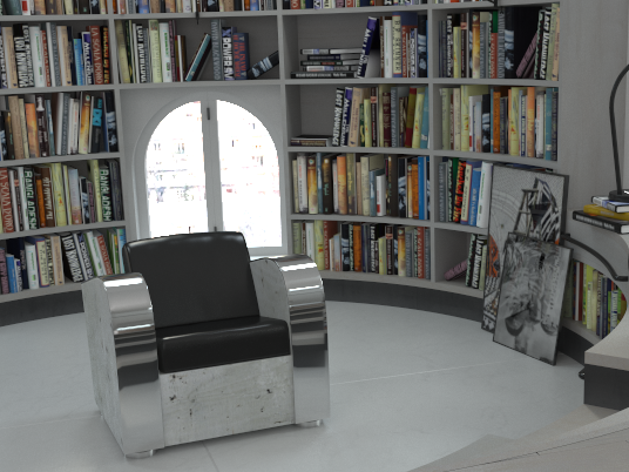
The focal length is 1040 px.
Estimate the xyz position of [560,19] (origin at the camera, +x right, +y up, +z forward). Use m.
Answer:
(1.11, 0.98, 4.71)

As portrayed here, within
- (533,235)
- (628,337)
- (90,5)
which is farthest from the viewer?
(90,5)

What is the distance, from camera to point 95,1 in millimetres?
5842

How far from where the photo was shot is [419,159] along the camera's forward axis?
5.69m

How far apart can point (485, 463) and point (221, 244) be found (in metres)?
2.58

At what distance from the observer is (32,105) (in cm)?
580

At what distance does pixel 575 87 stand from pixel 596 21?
31cm

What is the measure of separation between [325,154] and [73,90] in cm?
145

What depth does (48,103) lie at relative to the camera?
19.2ft

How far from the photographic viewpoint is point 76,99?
5.99m

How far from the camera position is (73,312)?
6039mm

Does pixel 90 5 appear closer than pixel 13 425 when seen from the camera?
No

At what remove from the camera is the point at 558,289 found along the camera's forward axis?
15.6 ft

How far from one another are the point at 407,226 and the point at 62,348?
200cm

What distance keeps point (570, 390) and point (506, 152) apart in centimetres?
142

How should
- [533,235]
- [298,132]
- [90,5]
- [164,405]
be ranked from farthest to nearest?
[298,132] > [90,5] > [533,235] > [164,405]

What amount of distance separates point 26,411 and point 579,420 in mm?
2421

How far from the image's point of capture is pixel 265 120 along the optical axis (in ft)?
21.3

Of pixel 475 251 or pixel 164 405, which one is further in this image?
pixel 475 251

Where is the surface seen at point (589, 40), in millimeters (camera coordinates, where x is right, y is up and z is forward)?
(1259, 892, 4748)

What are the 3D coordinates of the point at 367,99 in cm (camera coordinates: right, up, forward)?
(30, 77, 588)

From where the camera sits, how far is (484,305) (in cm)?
536

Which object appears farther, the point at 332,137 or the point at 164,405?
the point at 332,137
